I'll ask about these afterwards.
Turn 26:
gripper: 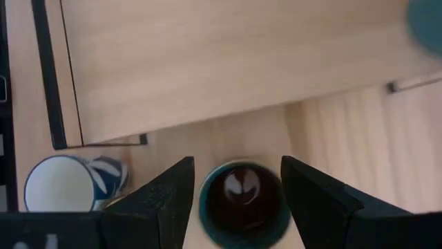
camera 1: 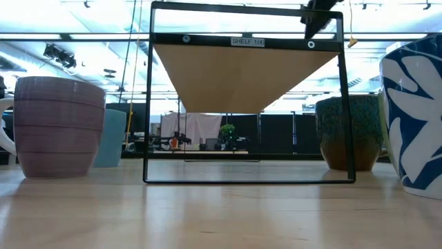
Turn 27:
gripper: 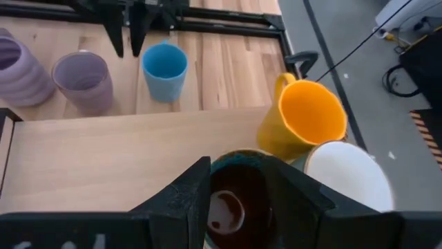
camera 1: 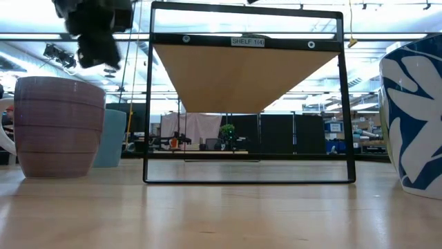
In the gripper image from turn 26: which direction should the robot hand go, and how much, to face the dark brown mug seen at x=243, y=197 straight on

Right 2.5 centimetres, down 15.9 centimetres

